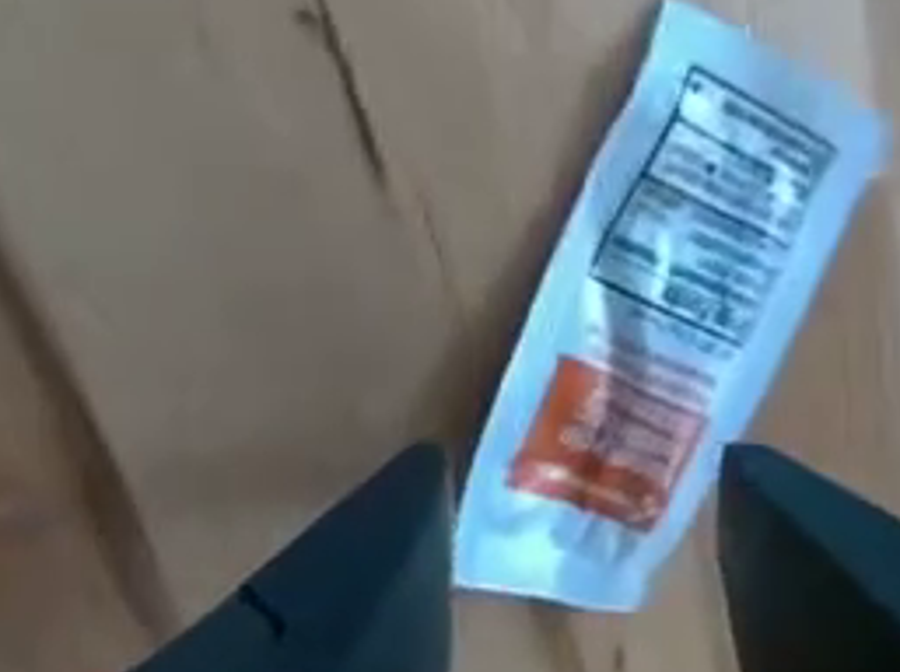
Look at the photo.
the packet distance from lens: 5 inches.
